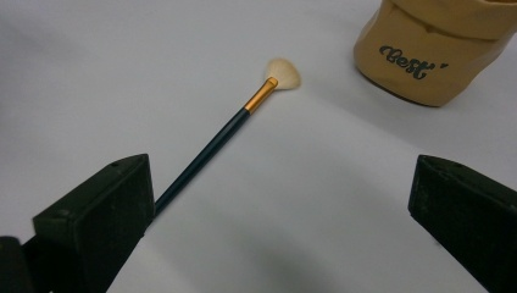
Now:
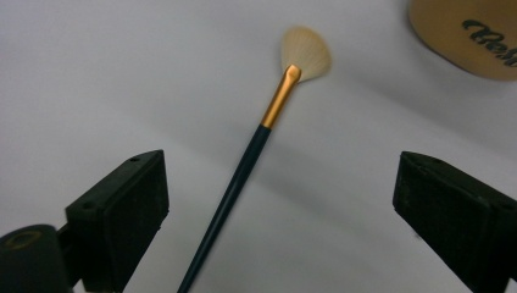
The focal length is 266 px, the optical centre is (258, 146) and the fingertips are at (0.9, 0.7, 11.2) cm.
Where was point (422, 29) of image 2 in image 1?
[362, 65]
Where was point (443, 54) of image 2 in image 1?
[379, 82]
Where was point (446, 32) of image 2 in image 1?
[374, 61]
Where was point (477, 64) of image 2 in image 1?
[399, 82]
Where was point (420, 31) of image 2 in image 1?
[362, 69]
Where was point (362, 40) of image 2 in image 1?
[323, 73]
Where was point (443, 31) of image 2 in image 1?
[372, 60]
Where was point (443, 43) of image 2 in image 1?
[375, 71]
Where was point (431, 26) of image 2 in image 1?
[365, 60]
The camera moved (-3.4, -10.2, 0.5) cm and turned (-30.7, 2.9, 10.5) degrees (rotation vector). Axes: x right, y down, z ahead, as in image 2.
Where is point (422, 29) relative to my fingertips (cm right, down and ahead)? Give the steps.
Match in image 1: (362, 65)
Lens distortion: small
Corrected for the turn = (362, 65) rotated by (30.7, -2.9, -10.5) degrees = (349, -169)
Parallax in y = -169 − 29 = -198 px
Pixels from centre = -169 − 146 = -315 px
Depth = (focal length × move down − pixels from centre × move ahead) ÷ parallax = (266 × (-10.2) − (-315) × 0.5) ÷ (-198) = (-2713.2 − (-157.5)) ÷ (-198) = -2555.7 ÷ (-198) = 12.9 cm
Right of the camera = (x − centre x) × depth ÷ focal length = (422 − 258) × 12.9 ÷ 266 = 8.0 cm
Down from the camera = (y − centre y) × depth ÷ focal length = (29 − 146) × 12.9 ÷ 266 = -5.7 cm
From the fingertips = (right, down, depth) − fingertips = (8.0, -5.7, 12.9) − (0.9, 0.7, 11.2) = (7.1, -6.4, 1.7) cm
If I closed now, would that point be between the fingertips? no
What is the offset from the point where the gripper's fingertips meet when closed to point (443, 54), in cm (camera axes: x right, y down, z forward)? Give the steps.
Match in image 1: (379, 82)
Lens distortion: small
Corrected for the turn = (379, 82) rotated by (30.7, -2.9, -10.5) degrees = (371, -140)
Parallax in y = -140 − 54 = -194 px
Pixels from centre = -140 − 146 = -286 px
Depth = (focal length × move down − pixels from centre × move ahead) ÷ parallax = (266 × (-10.2) − (-286) × 0.5) ÷ (-194) = (-2713.2 − (-143)) ÷ (-194) = -2570.2 ÷ (-194) = 13.2 cm
Right of the camera = (x − centre x) × depth ÷ focal length = (443 − 258) × 13.2 ÷ 266 = 9.2 cm
Down from the camera = (y − centre y) × depth ÷ focal length = (54 − 146) × 13.2 ÷ 266 = -4.6 cm
From the fingertips = (right, down, depth) − fingertips = (9.2, -4.6, 13.2) − (0.9, 0.7, 11.2) = (8.3, -5.3, 2.0) cm
If I closed now, would that point be between the fingertips? no
